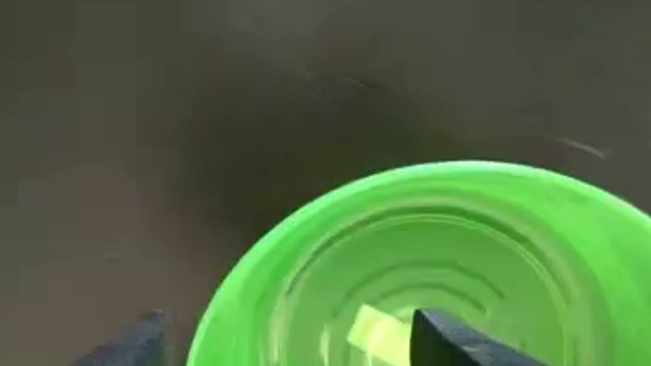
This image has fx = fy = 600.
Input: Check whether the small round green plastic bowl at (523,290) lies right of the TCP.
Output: yes
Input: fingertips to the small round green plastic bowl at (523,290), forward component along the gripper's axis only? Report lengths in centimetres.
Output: around 4.9 centimetres
